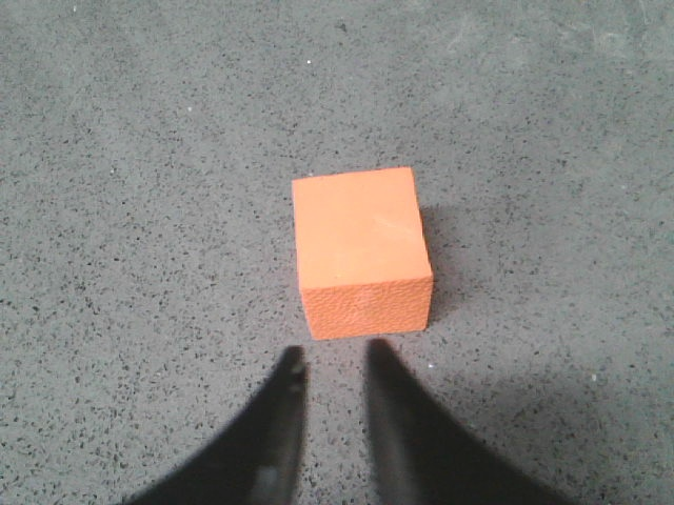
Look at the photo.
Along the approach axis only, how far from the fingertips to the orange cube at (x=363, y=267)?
Around 4.3 inches.

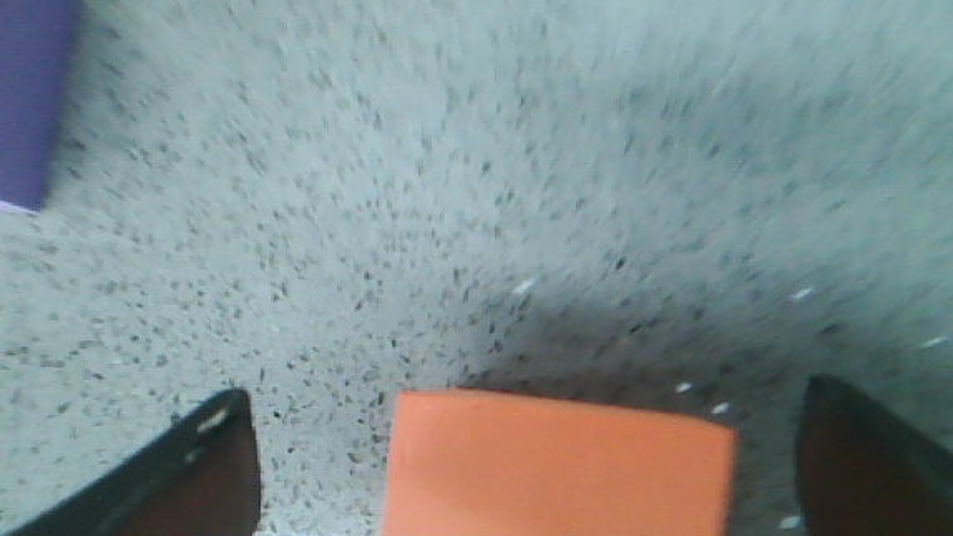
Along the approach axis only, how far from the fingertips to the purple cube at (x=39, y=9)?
Around 4.4 inches.

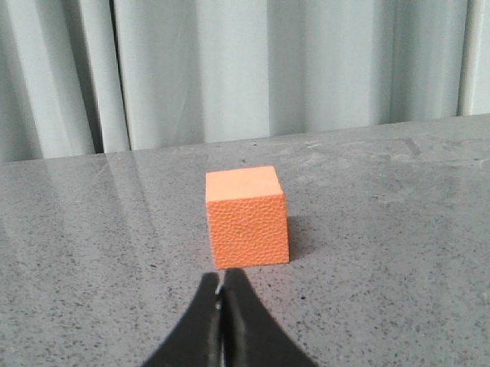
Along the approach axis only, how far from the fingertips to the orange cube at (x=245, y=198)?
Around 7.0 inches.

